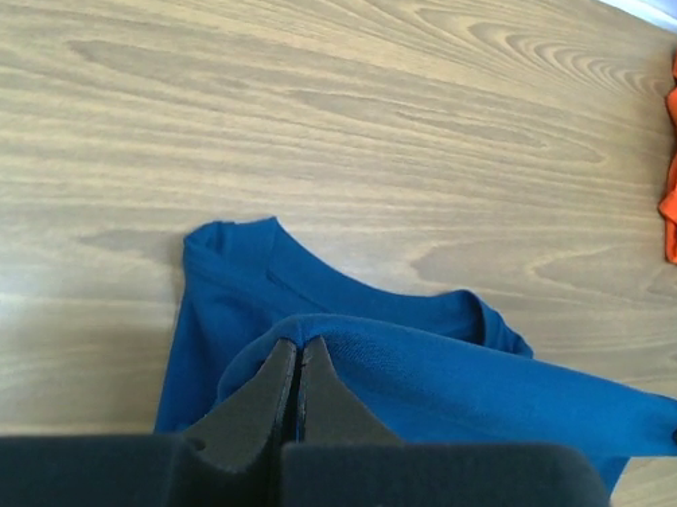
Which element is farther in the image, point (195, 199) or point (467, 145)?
point (467, 145)

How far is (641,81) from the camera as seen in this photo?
1.545ft

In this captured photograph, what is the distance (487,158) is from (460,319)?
11.7 centimetres

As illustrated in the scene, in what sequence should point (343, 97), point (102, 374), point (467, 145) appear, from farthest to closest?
1. point (467, 145)
2. point (343, 97)
3. point (102, 374)

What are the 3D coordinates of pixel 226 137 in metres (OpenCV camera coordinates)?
(-0.060, -0.062, 0.283)

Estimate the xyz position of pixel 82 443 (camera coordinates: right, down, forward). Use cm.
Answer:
(-1.7, 1.2, 3.3)

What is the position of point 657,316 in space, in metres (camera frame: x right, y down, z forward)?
(0.268, 0.053, 0.444)

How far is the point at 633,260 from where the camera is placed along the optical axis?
0.438 m

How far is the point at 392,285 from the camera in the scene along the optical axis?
0.322 m

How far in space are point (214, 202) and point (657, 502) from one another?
0.420 meters

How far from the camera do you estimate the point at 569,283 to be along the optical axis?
15.66 inches

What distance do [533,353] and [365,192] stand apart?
0.557ft

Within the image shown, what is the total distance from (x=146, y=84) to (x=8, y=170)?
7.8cm

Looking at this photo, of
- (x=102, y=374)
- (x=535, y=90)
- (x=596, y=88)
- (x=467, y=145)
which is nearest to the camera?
(x=102, y=374)

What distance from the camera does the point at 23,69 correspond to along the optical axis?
0.791ft

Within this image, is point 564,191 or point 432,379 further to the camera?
point 564,191

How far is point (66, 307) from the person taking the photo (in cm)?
23.6

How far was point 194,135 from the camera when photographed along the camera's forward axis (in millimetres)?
276

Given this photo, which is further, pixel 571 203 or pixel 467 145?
pixel 571 203

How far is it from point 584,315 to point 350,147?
0.743ft

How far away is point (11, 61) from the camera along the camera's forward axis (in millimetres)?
239

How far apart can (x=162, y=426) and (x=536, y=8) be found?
15.65 inches

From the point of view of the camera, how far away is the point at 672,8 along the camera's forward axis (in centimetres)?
49.7
